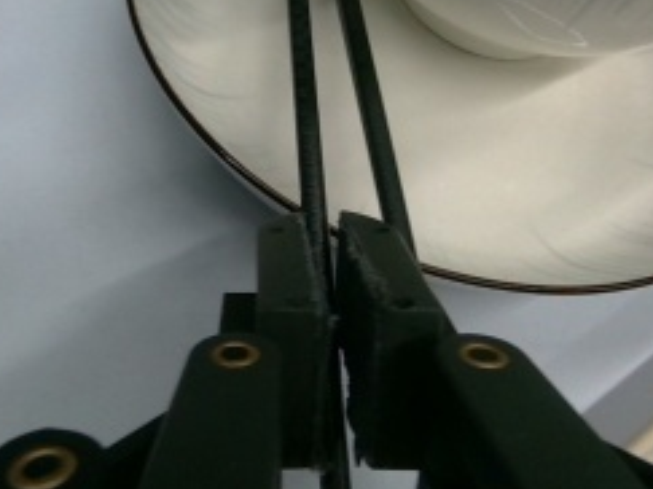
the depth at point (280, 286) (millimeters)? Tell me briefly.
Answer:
Point (280, 286) sits 81 millimeters from the camera.
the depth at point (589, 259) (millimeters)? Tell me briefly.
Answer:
Point (589, 259) sits 143 millimeters from the camera.
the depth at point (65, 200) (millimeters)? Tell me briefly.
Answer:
Point (65, 200) sits 141 millimeters from the camera.
